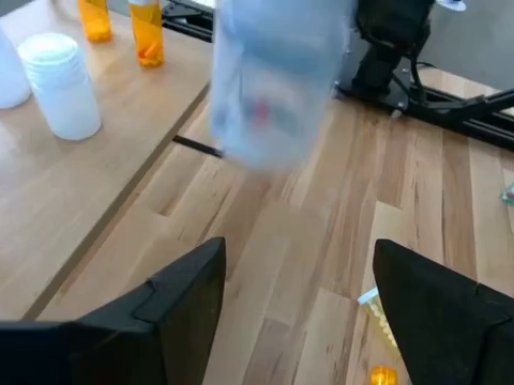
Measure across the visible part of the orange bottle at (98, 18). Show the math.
Physical size ≈ 2.3 cm
Opposite edges: (82, 22), (109, 17)
Size in pixels = sqrt((109 - 82)^2 + (22 - 17)^2) = 27 px
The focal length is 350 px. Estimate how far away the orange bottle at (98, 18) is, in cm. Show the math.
Depth = focal length * physical size / size in pixels = 350 * 2.3 / 27 = 29.8 cm
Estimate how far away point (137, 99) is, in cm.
27.3
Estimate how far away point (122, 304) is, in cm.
6.4
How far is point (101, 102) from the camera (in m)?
0.265
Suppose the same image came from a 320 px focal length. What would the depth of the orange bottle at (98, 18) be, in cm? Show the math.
Depth = focal length * physical size / size in pixels = 320 * 2.3 / 27 = 27.3 cm
